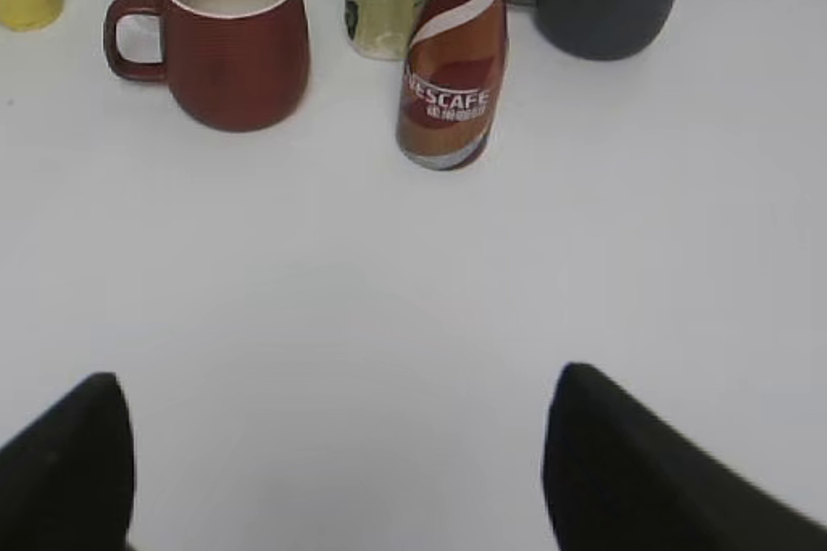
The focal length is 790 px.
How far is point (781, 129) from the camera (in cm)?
50.4
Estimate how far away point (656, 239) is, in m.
0.45
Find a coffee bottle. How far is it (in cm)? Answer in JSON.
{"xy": [457, 63], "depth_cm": 41.9}
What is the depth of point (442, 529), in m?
0.35
